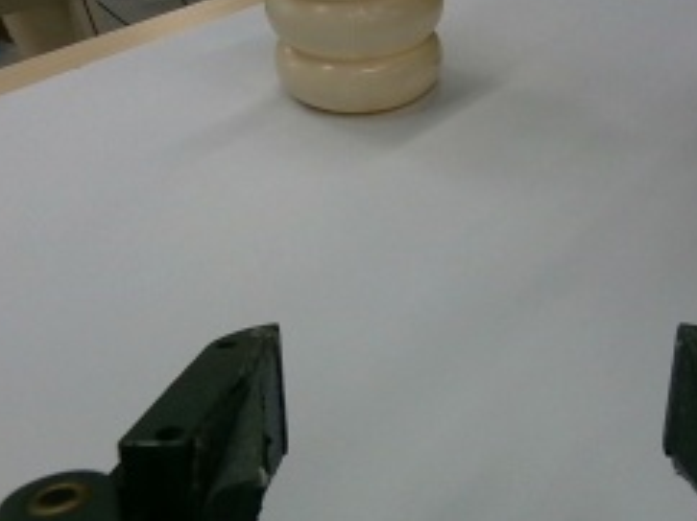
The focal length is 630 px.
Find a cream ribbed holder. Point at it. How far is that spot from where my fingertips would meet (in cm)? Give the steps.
Where the fingertips would meet: at (479, 364), depth ≈ 11.4 cm
Cream ribbed holder: at (361, 56), depth ≈ 34.4 cm
Ahead = object depth - fingertip depth = 34.4 - 11.4 = 23.0 cm
Right of the fingertips ≈ -4.5 cm
Down from the fingertips ≈ -15.4 cm
Total distance = √(ahead² + right² + down²) = √(23.0² + (-4.5)² + (-15.4)²) = 28.0 cm
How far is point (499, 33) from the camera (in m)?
0.456
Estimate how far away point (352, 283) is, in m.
0.275
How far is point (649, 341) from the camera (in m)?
0.252
